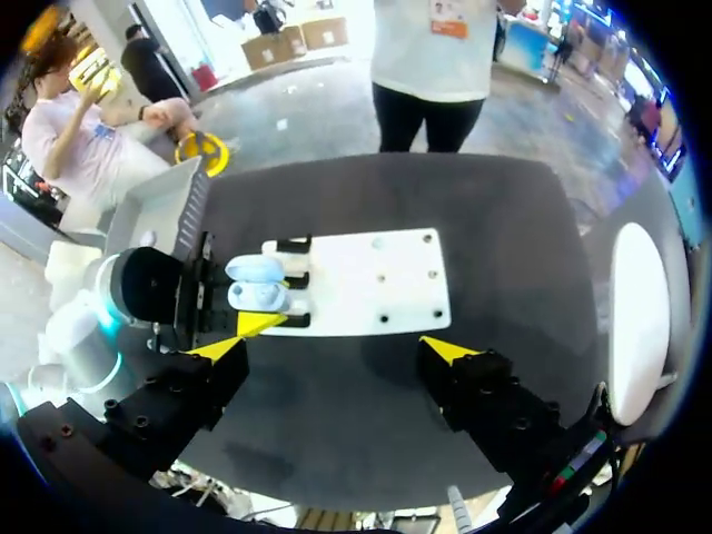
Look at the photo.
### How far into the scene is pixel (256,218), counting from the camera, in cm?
About 43 cm from the camera.

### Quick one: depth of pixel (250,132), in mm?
Its depth is about 1644 mm.

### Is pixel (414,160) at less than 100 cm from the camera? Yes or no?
Yes.

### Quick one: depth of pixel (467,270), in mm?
Pixel (467,270) sits about 336 mm away.

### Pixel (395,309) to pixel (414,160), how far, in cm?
29 cm

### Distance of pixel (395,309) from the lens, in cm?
I'd estimate 33 cm.

